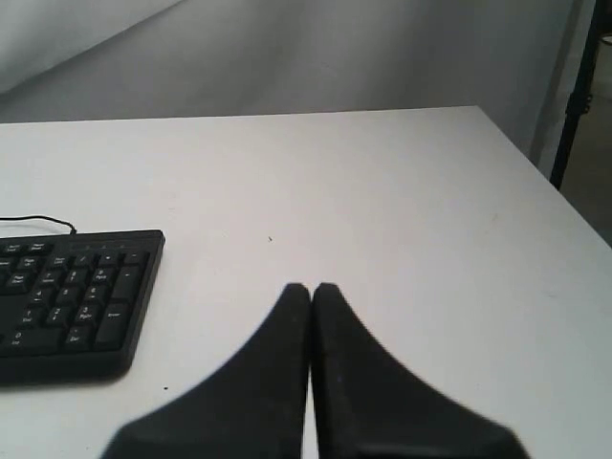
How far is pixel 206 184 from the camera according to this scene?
0.512 meters

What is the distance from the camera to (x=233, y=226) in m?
0.447

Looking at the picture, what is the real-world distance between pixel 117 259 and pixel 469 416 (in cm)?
35.4

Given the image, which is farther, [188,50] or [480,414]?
[188,50]

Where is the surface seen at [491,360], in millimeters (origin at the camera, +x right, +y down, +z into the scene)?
(124, 101, 317)

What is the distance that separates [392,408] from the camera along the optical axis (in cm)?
6.2

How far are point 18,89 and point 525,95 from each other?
936mm

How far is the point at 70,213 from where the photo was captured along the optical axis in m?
0.467

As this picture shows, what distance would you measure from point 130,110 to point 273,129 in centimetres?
39.7

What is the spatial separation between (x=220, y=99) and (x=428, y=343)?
676 millimetres

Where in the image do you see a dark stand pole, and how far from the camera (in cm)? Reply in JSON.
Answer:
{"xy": [579, 86], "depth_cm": 89.1}

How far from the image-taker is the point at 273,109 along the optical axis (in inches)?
35.17

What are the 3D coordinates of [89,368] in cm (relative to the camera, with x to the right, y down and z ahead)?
(-13.7, 10.1, 30.2)

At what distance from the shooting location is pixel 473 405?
0.952 ft

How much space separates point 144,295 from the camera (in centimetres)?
34.9

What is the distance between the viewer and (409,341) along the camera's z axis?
0.331 metres

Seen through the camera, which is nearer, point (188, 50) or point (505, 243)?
point (505, 243)

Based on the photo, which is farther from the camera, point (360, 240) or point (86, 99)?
point (86, 99)
